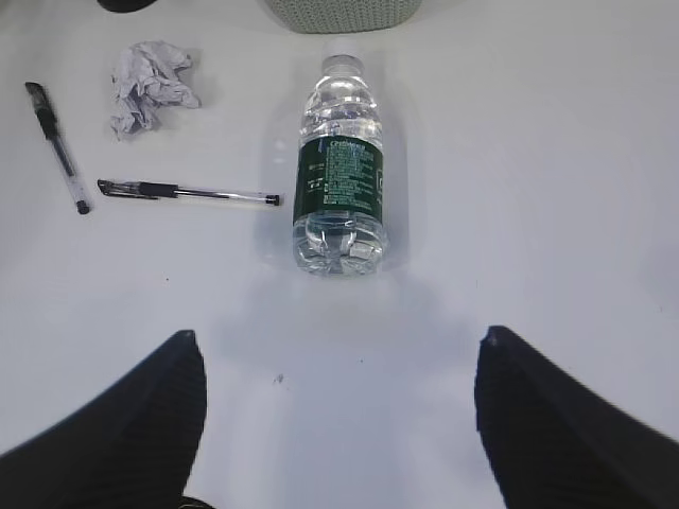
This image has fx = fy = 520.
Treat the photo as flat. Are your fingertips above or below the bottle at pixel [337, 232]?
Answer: below
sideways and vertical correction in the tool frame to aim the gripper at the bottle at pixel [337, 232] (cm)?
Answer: right by 0.4, down by 6.0
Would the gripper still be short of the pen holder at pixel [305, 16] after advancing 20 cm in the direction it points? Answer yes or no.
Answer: yes
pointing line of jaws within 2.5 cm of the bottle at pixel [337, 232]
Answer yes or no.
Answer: no
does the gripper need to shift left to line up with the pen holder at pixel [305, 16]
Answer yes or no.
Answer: yes
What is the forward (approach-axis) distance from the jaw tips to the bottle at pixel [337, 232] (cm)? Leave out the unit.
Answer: 19.6
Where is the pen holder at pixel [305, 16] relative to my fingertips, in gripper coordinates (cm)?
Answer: left by 1.8, up by 5.9, forward by 36.0
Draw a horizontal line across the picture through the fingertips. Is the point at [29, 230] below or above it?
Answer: above
